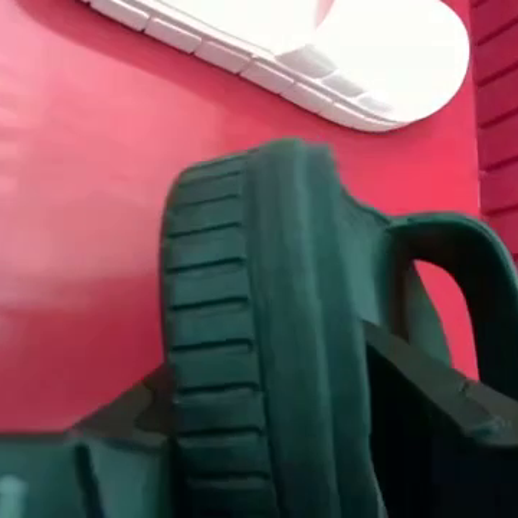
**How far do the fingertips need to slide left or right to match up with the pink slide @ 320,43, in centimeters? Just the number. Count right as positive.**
+2.0

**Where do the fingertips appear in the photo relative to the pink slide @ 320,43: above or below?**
below

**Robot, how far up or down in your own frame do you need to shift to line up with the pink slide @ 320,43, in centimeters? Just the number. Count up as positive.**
+7.7

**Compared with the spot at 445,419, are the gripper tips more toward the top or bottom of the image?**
top

